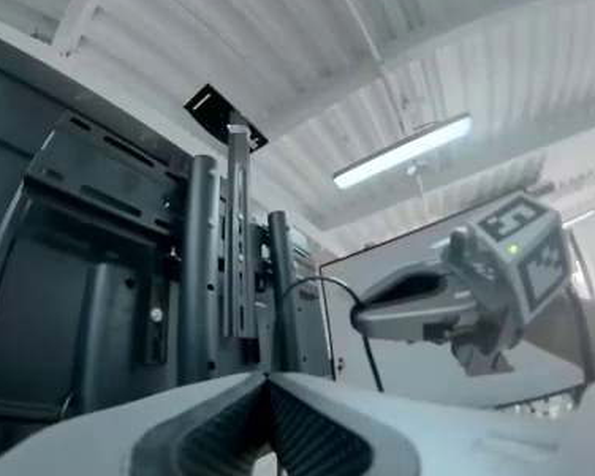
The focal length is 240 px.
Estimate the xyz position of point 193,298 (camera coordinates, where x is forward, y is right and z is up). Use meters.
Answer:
(0.247, -0.116, -0.068)

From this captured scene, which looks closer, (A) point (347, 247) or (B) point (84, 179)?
(B) point (84, 179)

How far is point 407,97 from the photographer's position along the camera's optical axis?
1817 mm

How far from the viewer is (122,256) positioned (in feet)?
0.89

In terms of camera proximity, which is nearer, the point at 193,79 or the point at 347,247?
the point at 193,79

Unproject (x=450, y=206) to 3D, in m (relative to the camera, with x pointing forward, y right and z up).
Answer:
(3.415, 2.305, 0.496)

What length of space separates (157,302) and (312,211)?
2954 millimetres

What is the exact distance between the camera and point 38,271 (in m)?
0.17

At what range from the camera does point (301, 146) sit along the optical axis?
2183 mm

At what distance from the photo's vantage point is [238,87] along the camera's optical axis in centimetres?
156.0

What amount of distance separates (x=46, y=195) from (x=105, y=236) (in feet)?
0.35

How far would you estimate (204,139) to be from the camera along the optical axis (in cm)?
184.3

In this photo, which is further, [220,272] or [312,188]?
[312,188]

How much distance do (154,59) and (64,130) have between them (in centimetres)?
159.8

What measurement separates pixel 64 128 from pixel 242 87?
168.4 cm

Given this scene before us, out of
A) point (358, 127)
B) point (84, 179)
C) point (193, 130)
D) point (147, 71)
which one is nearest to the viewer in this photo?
point (84, 179)

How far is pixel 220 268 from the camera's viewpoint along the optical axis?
0.37 meters

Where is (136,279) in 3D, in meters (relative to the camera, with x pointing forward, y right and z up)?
(0.270, -0.213, -0.053)

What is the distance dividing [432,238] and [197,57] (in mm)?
1773

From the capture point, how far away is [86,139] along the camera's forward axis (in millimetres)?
216

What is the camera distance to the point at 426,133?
5.551 ft

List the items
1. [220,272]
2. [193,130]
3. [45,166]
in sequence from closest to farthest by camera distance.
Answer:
[45,166]
[220,272]
[193,130]

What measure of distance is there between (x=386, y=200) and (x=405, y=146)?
1.29m
